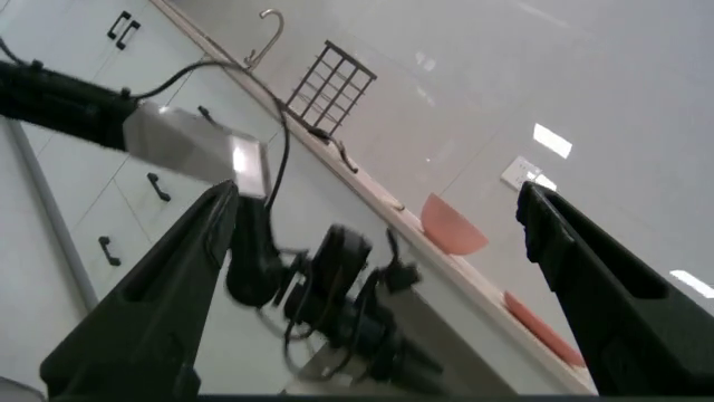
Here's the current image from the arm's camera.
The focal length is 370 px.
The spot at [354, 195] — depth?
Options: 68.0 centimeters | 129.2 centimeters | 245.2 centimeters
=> 68.0 centimeters
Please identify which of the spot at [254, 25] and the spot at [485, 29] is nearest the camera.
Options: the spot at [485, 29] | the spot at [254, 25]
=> the spot at [485, 29]
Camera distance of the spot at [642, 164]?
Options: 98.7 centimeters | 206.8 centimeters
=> 98.7 centimeters
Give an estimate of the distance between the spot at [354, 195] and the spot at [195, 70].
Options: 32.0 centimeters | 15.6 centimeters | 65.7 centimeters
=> 65.7 centimeters
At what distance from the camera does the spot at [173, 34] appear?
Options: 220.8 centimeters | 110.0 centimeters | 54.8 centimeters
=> 110.0 centimeters
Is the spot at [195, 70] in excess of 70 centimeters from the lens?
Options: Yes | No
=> Yes
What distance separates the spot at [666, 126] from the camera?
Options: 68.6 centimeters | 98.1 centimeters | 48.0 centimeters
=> 98.1 centimeters
